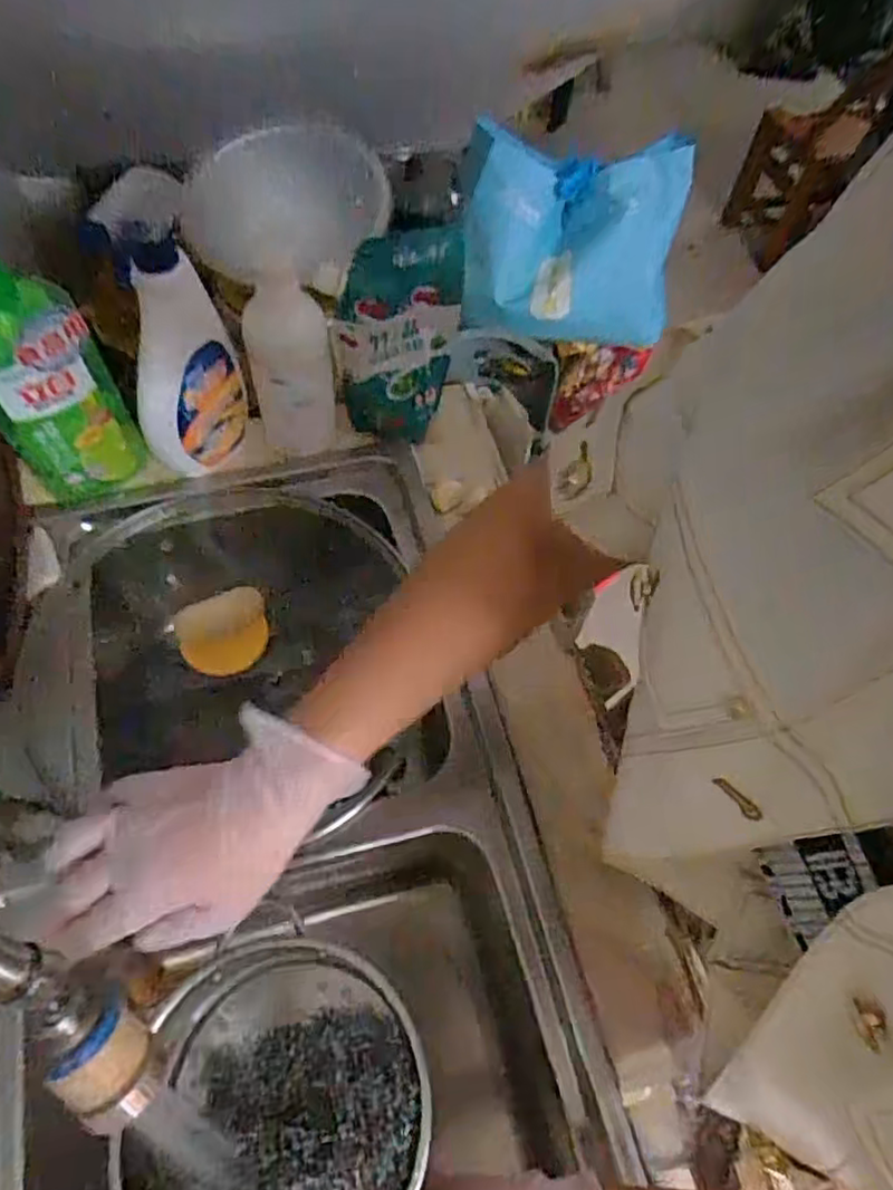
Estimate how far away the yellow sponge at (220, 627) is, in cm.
55.2
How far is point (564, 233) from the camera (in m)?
0.95
